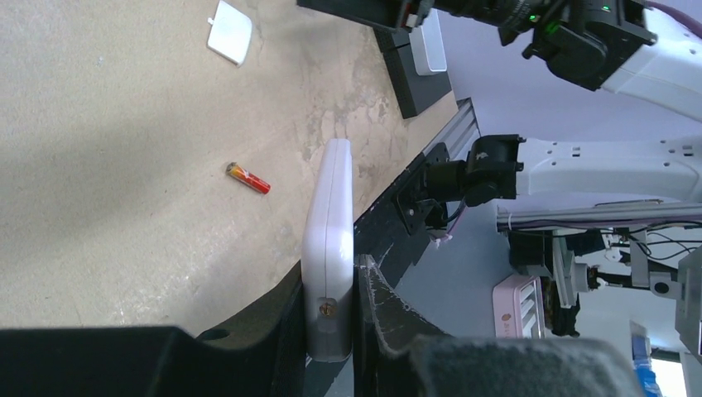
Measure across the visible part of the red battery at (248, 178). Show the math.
Actual span ≈ 4.3 cm
Edge pixels: (227, 165), (268, 191)
Apparent span = √((268 − 227)² + (191 − 165)²) = 49 px
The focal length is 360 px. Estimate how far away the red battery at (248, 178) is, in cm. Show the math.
Depth = focal length × actual span ÷ apparent span = 360 × 4.3 ÷ 49 = 31.6 cm
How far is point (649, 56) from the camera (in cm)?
29.4
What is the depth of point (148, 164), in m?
0.26
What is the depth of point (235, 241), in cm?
30.8
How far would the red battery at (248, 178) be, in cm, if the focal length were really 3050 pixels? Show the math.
Depth = focal length × actual span ÷ apparent span = 3050 × 4.3 ÷ 49 = 267.7 cm
